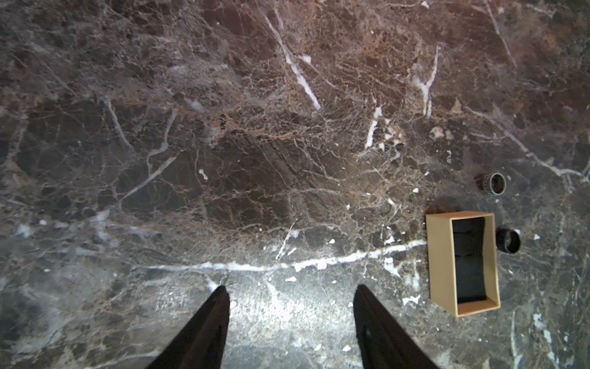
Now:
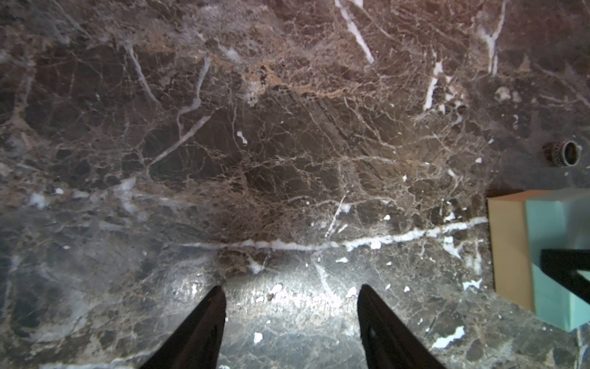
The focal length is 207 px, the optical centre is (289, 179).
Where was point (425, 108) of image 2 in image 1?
[366, 146]
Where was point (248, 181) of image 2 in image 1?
[207, 212]
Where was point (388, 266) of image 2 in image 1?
[333, 284]
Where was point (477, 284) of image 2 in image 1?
[416, 300]
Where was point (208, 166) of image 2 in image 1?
[173, 199]
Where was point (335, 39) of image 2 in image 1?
[286, 90]
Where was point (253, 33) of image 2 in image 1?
[214, 87]
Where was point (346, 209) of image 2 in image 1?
[295, 235]
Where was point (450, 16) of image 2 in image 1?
[388, 68]
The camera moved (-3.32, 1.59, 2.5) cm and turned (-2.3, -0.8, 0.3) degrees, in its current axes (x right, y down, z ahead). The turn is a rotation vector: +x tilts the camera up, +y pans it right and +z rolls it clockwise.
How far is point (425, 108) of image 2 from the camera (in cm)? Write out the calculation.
Match in image 1: (366, 146)
Lens distortion: small
With the camera's turn undone = (366, 146) rotated by (2.3, 0.8, -0.3) degrees = (370, 137)
Shift in x = 370 − 425 = -55 px
Pixels from centre = 370 − 289 = 81 px
Depth = (focal length × move right − pixels from centre × move ahead) ÷ shift = (207 × (-3.32) − 81 × 2.5) ÷ (-55) = (-687.24 − 202.5) ÷ (-55) = -889.74 ÷ (-55) = 16.2 cm
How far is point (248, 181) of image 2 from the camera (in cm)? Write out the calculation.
Match in image 1: (207, 212)
Lens distortion: small
With the camera's turn undone = (207, 212) rotated by (2.3, 0.8, -0.3) degrees = (211, 204)
Shift in x = 211 − 248 = -37 px
Pixels from centre = 211 − 289 = -78 px
Depth = (focal length × move right − pixels from centre × move ahead) ÷ shift = (207 × (-3.32) − (-78) × 2.5) ÷ (-37) = (-687.24 − (-195)) ÷ (-37) = -492.24 ÷ (-37) = 13.3 cm
